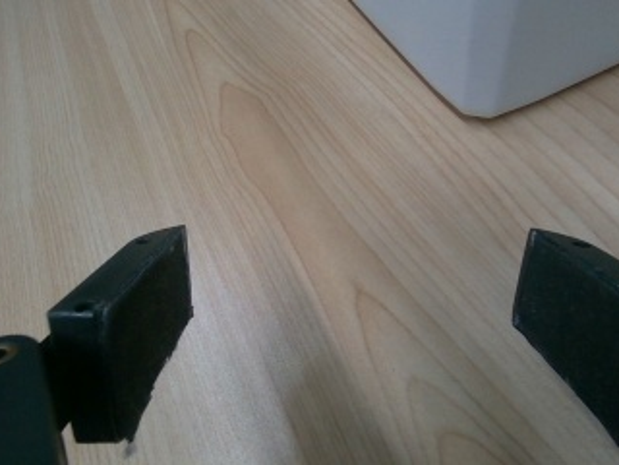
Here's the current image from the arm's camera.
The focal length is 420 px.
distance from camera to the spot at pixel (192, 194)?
0.175 m
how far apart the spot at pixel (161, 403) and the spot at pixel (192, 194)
0.082 m
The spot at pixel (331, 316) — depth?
0.136 m
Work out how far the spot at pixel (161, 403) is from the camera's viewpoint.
0.133 m
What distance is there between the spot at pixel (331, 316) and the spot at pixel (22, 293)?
0.125 m
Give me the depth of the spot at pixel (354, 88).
0.186 m
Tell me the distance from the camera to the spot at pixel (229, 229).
0.162 m
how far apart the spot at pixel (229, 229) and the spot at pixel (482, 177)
0.095 m
